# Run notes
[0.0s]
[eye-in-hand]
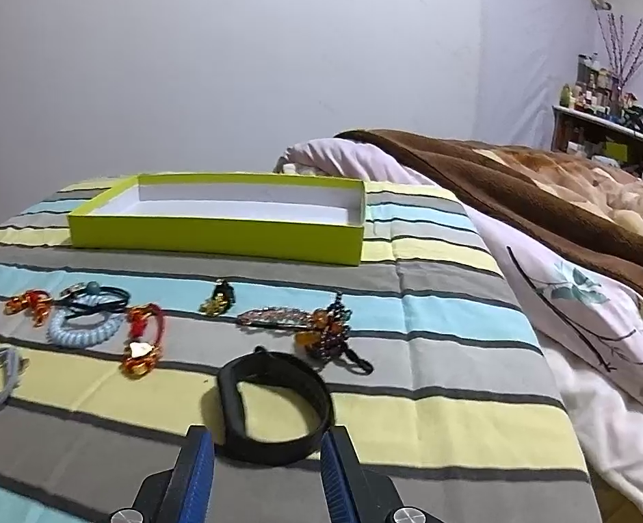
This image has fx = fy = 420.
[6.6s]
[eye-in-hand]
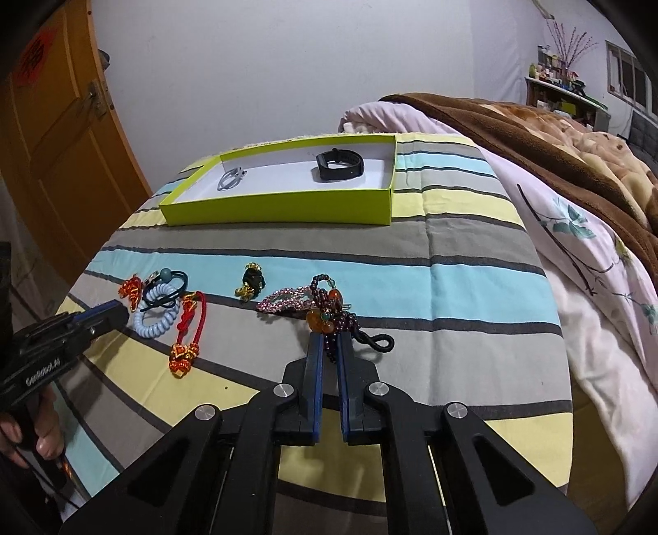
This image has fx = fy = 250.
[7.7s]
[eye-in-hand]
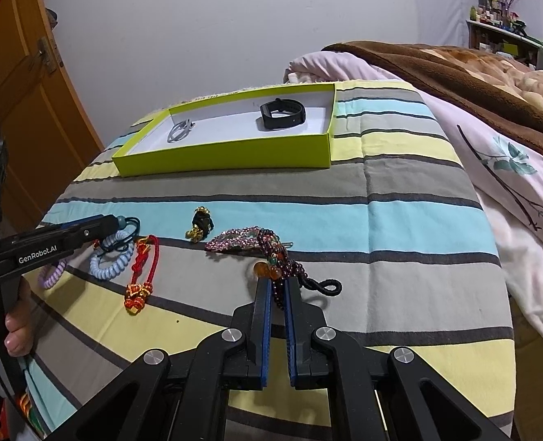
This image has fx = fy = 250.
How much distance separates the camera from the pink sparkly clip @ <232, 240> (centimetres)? 17.6
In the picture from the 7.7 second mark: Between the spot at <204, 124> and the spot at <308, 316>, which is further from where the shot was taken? spot at <204, 124>
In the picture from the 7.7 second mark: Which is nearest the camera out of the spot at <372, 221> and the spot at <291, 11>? spot at <372, 221>
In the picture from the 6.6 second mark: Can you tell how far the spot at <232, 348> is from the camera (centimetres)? 15.2
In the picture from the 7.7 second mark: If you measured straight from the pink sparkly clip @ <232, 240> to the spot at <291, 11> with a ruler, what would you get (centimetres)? 140.3
